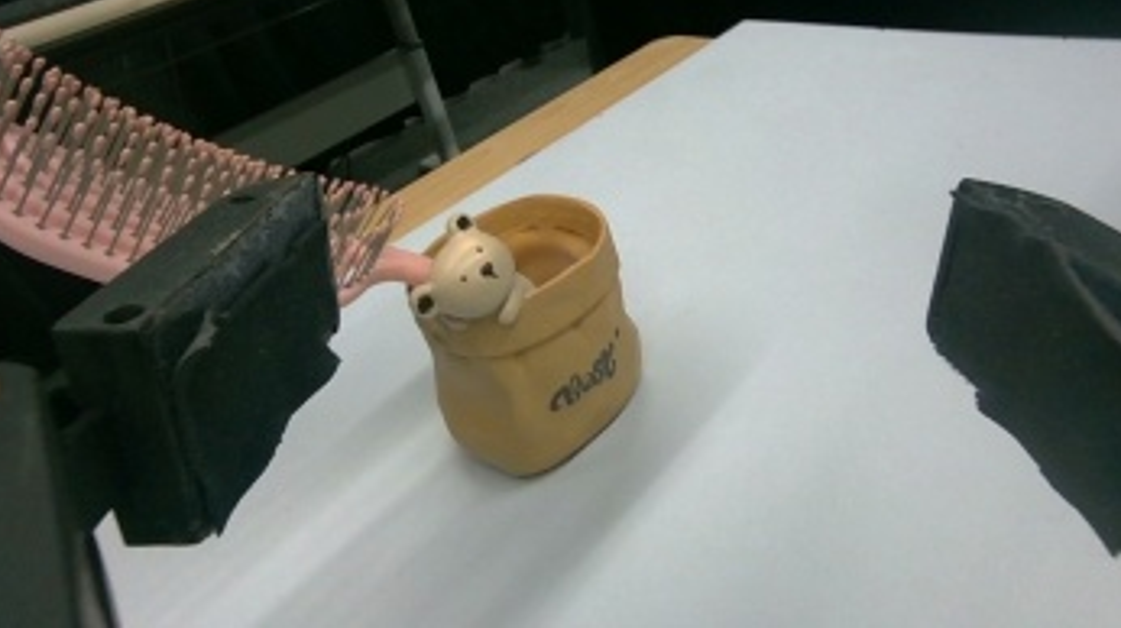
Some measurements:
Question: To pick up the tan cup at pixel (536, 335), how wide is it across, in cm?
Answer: 7.4 cm

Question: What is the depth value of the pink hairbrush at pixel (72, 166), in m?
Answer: 0.179 m

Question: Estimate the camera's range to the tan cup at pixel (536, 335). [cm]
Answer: 23.7 cm

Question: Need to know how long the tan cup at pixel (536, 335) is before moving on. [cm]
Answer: 10.4 cm

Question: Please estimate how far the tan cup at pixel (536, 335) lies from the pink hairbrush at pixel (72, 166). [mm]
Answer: 139 mm

